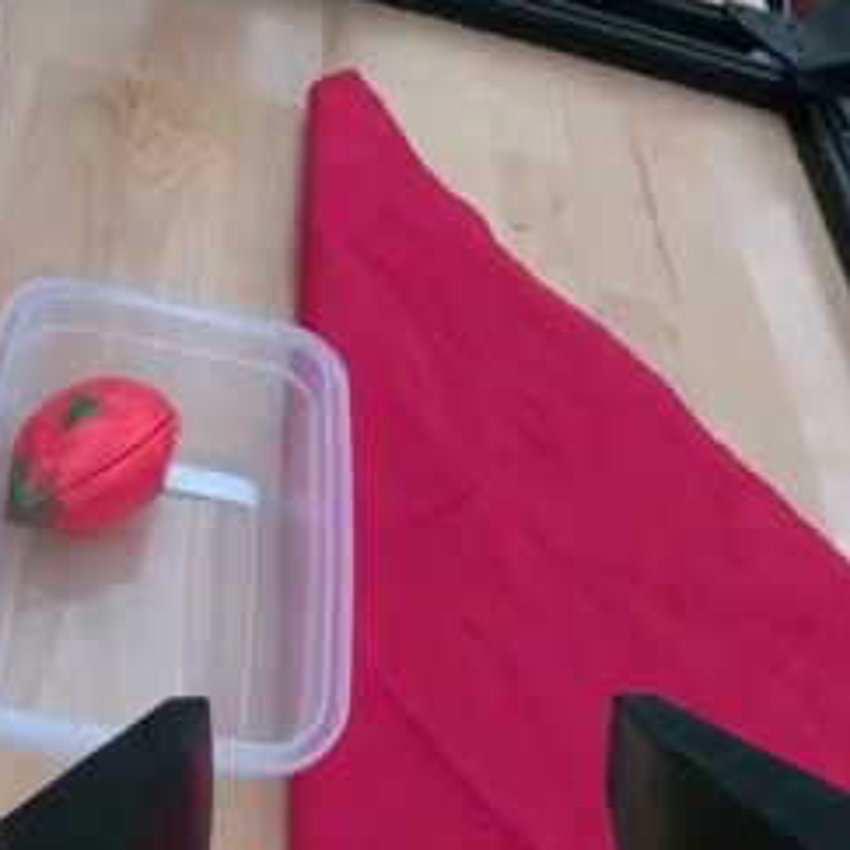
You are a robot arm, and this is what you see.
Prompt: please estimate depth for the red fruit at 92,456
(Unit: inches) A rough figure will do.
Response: 14 inches

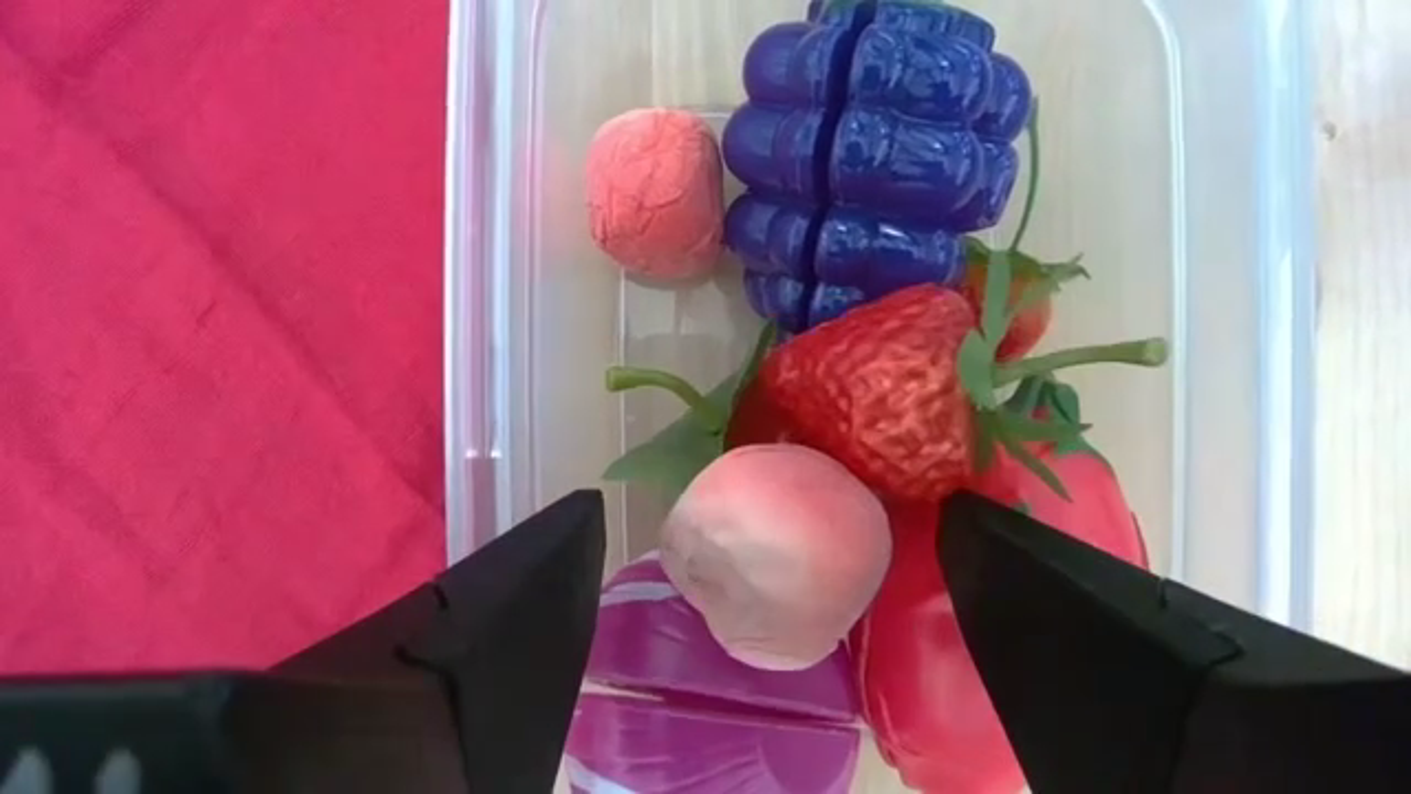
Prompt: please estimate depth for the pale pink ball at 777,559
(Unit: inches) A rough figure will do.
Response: 3 inches

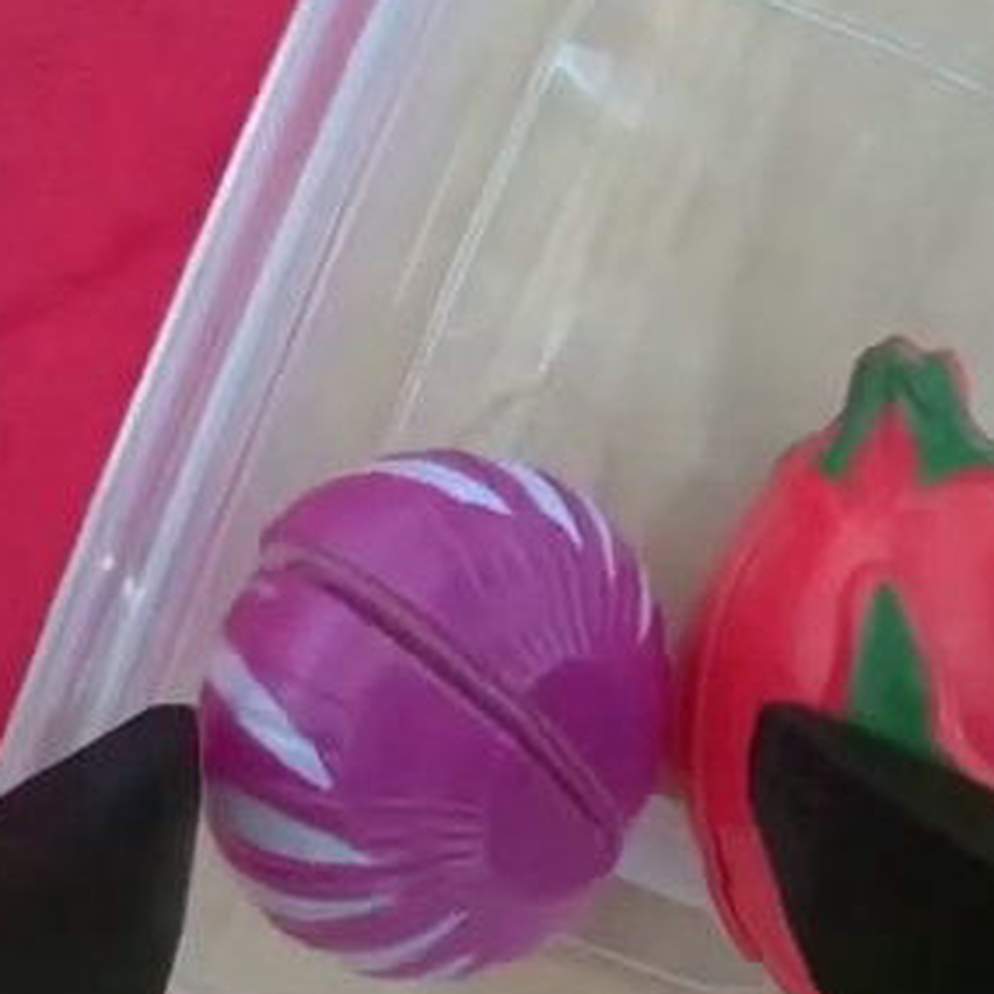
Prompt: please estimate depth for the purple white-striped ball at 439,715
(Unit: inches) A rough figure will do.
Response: 4 inches

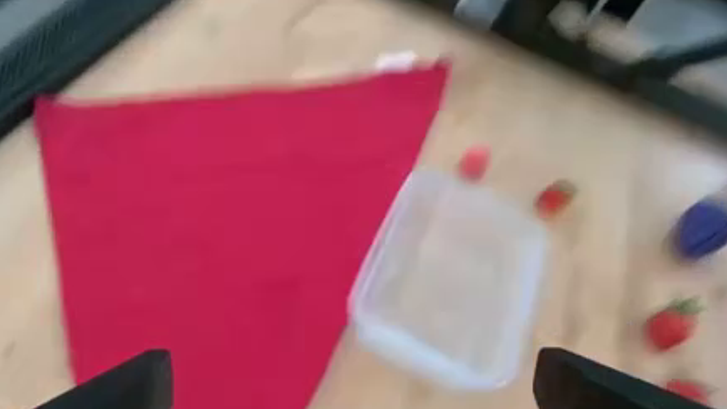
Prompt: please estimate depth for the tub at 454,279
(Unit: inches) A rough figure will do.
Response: 18 inches

